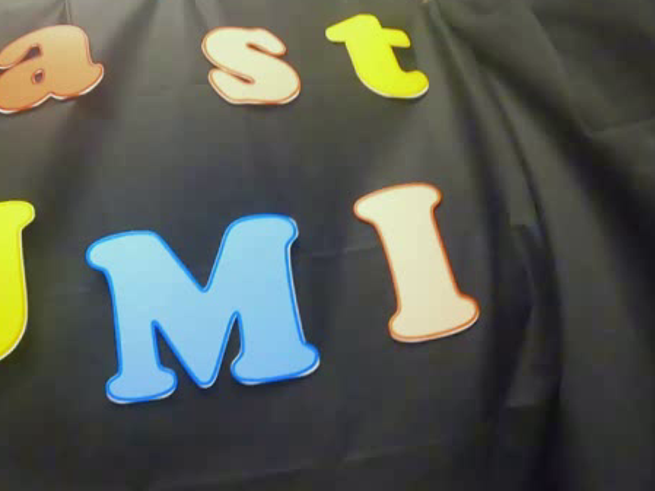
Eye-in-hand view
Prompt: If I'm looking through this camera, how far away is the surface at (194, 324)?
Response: ~27.7 inches

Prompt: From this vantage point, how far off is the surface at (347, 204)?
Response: ~33.2 inches

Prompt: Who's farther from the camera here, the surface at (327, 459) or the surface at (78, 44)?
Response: The surface at (78, 44)

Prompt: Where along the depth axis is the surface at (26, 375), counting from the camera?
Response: ~24.2 inches

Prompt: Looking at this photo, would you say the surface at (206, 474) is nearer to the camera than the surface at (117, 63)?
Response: Yes

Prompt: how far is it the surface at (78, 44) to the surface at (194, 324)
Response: ~27.9 inches

